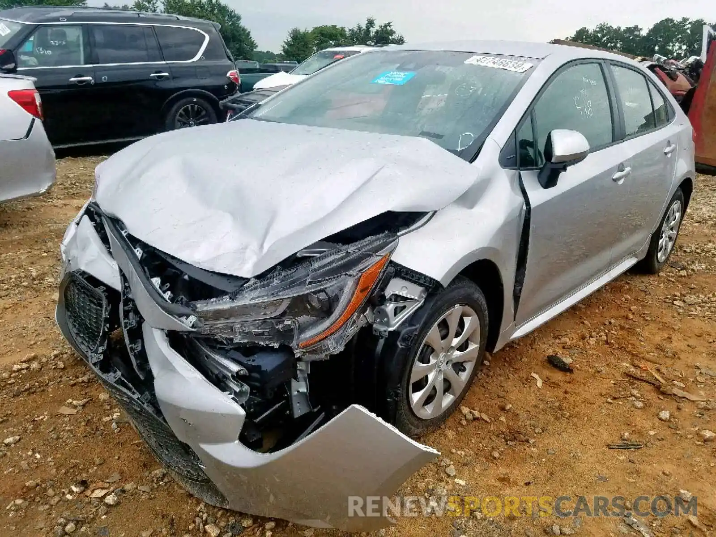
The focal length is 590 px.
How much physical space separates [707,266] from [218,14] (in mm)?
58602

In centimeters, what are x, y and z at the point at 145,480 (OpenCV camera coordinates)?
(-81, 81, 227)

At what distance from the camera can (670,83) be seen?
11.9 metres

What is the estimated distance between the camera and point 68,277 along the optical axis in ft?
7.90

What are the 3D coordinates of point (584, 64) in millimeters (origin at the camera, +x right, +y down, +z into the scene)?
(1231, -1109, 3211)

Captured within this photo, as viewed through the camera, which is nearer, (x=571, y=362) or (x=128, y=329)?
(x=128, y=329)

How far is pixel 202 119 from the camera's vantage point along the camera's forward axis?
8.55 metres

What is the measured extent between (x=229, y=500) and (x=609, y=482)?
1506 millimetres

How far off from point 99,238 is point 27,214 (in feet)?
11.7

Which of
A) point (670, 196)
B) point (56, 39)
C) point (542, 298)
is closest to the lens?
point (542, 298)

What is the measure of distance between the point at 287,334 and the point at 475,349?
1.01 m

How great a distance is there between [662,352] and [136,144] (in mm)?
3084

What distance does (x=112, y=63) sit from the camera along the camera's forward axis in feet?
24.9

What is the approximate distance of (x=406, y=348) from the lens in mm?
2090

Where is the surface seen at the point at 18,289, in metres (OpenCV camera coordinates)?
(-2.17, 0.14, 3.79)

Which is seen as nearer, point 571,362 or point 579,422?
point 579,422

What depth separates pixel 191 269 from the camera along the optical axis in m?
1.95

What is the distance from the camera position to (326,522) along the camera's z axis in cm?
184

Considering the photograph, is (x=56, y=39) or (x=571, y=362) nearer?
(x=571, y=362)

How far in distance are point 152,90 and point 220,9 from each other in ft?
188

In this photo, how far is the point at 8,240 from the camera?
15.4 ft

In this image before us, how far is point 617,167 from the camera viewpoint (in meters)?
3.21

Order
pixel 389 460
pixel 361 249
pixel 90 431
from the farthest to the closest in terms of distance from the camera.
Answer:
pixel 90 431 > pixel 361 249 > pixel 389 460
